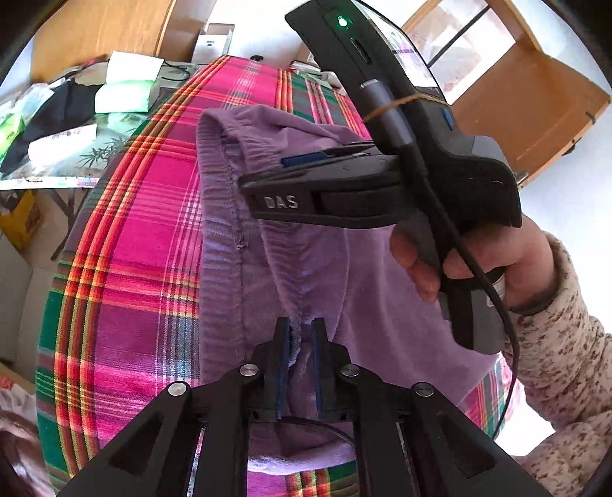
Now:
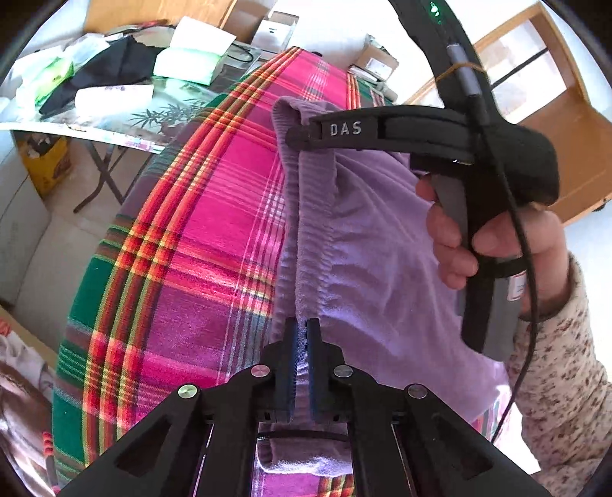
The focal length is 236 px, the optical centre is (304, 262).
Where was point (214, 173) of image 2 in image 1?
[137, 196]
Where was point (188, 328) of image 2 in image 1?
[125, 338]
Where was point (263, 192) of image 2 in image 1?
[182, 203]
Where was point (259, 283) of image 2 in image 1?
[182, 287]
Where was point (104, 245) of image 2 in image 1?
[55, 279]
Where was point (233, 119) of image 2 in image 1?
[154, 141]
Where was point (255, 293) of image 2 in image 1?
[179, 297]
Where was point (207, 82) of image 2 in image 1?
[145, 109]
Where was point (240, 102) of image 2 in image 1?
[161, 124]
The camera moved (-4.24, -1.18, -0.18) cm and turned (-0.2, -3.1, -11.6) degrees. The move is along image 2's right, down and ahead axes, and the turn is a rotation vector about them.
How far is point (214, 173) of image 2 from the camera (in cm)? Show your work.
In image 1: (137, 196)
Lens distortion: too large to triangulate
Estimated depth ~ 14.7 cm
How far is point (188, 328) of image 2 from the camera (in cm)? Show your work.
In image 1: (125, 338)
Lens distortion: too large to triangulate
Estimated depth ~ 10.6 cm
